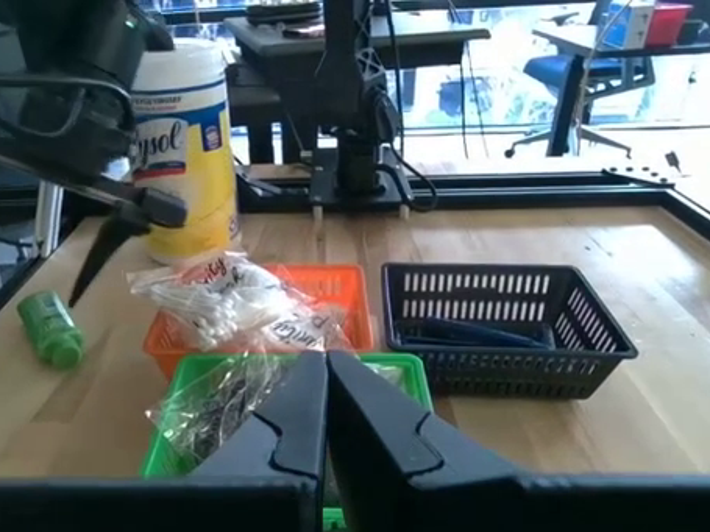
### Would recording the width of the black basket located at (534, 301) in place of the width of the small green bottle located at (52, 333) overestimate or underestimate the true width of the small green bottle located at (52, 333)?
[A] underestimate
[B] overestimate
B

### If someone assumed the black basket located at (534, 301) was exactly as large as the small green bottle located at (52, 333), would they underestimate or overestimate the size of the black basket located at (534, 301)?
[A] overestimate
[B] underestimate
B

### Is the strip of image to the left of the small green bottle located at (52, 333) narrower than the strip to its right?
[A] yes
[B] no
A

### Which side should I shove the green basket located at (195, 368) from, right or left, so it slides out of the frame across the closer side edge?
[A] left
[B] right
B

